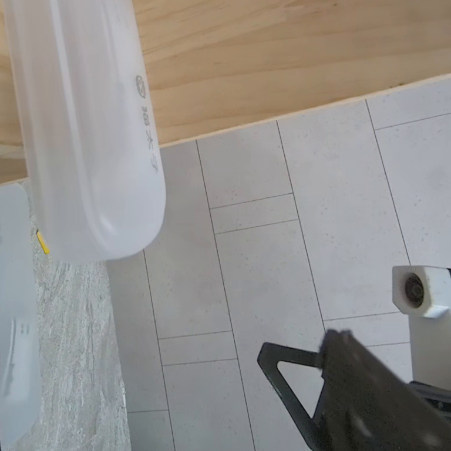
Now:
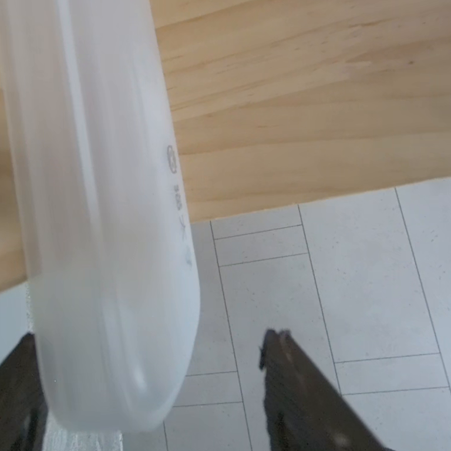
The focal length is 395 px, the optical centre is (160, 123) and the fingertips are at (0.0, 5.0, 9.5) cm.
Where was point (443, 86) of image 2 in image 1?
[357, 20]
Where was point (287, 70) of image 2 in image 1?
[237, 15]
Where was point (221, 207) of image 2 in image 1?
[185, 129]
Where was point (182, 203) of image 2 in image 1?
[149, 122]
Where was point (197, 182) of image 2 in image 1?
[165, 112]
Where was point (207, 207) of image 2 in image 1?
[173, 130]
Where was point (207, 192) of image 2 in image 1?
[174, 119]
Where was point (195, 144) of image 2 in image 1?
[164, 80]
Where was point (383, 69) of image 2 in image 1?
[313, 11]
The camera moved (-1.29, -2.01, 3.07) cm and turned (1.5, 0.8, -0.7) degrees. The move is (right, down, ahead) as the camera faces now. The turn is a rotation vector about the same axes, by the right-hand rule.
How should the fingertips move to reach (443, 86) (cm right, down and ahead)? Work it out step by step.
Match in image 1: (357, 20)
Lens distortion: small
Corrected for the turn = (357, 20) rotated by (-1.5, -0.8, 0.7) degrees = (350, 34)
Shift in x = 350 - 443 = -93 px
Pixels from centre = 350 - 160 = 190 px
Depth = (focal length * move right - pixels from centre * move ahead) / shift = (395 * (-1.29) - 190 * 3.07) / (-93) = (-509.55 - 583.3) / (-93) = -1092.85 / (-93) = 11.8 cm
Right of the camera = (x - centre x) * depth / focal length = (443 - 160) * 11.8 / 395 = 8.5 cm
Down from the camera = (y - centre y) * depth / focal length = (86 - 123) * 11.8 / 395 = -1.1 cm
Offset = (right, down, depth) - fingertips = (8.5, -1.1, 11.8) - (0.0, 5.0, 9.5) = (8.5, -6.1, 2.3) cm
Between the fingers? no
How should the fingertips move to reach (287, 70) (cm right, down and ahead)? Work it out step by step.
Match in image 1: (237, 15)
Lens distortion: small
Corrected for the turn = (237, 15) rotated by (-1.5, -0.8, 0.7) degrees = (232, 27)
Shift in x = 232 - 287 = -55 px
Pixels from centre = 232 - 160 = 72 px
Depth = (focal length * move right - pixels from centre * move ahead) / shift = (395 * (-1.29) - 72 * 3.07) / (-55) = (-509.55 - 221.04) / (-55) = -730.59 / (-55) = 13.3 cm
Right of the camera = (x - centre x) * depth / focal length = (287 - 160) * 13.3 / 395 = 4.3 cm
Down from the camera = (y - centre y) * depth / focal length = (70 - 123) * 13.3 / 395 = -1.8 cm
Offset = (right, down, depth) - fingertips = (4.3, -1.8, 13.3) - (0.0, 5.0, 9.5) = (4.3, -6.8, 3.8) cm
Between the fingers? no
